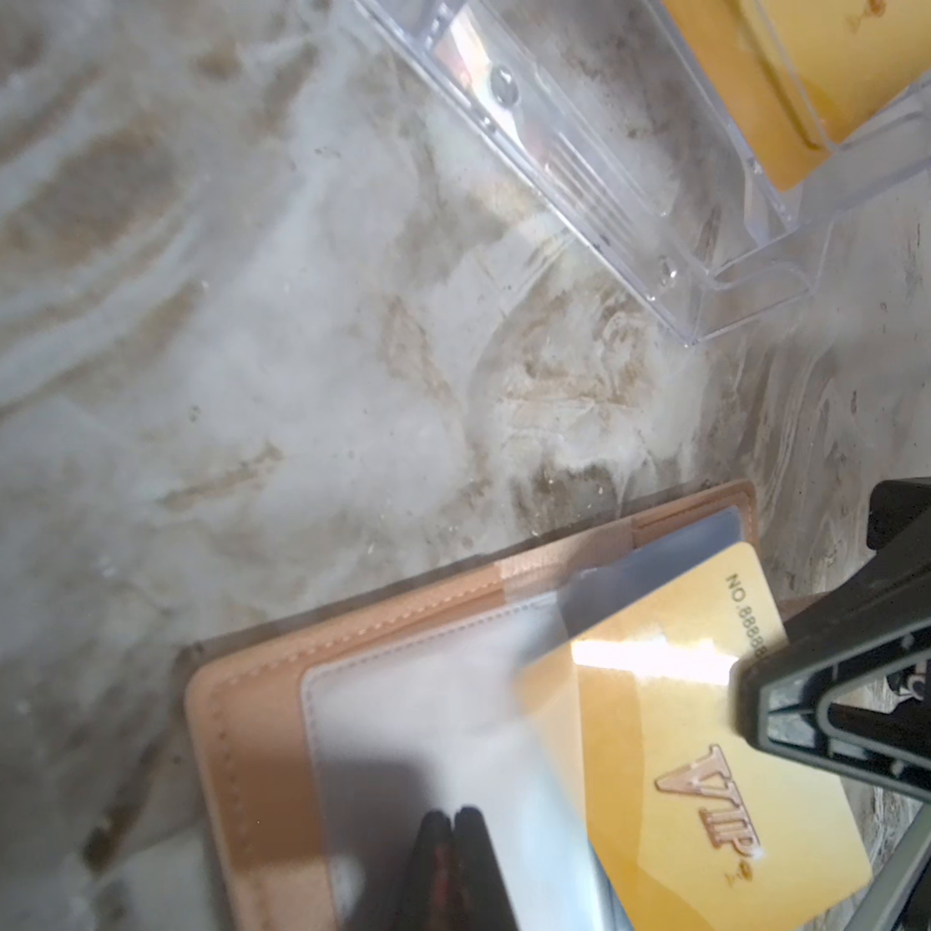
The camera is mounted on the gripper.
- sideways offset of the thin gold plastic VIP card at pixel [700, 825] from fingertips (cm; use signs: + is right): +5
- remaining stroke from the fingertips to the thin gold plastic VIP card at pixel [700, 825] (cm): 2
